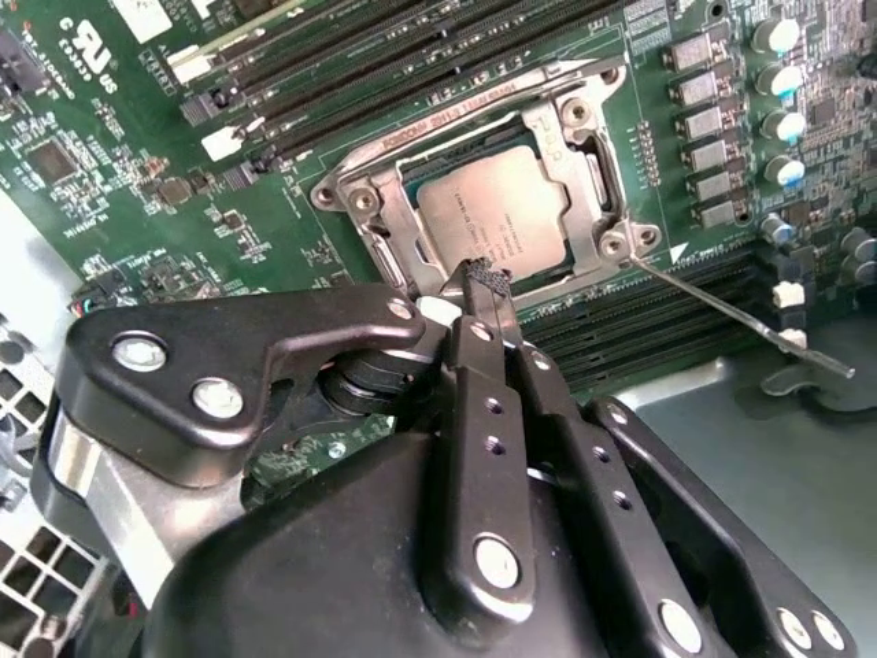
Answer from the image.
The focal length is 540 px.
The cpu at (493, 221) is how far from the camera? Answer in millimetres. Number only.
173
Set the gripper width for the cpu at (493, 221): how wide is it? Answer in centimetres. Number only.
4.4
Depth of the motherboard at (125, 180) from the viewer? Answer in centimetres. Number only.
17.4
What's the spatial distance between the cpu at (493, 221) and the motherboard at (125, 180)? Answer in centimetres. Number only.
12.0
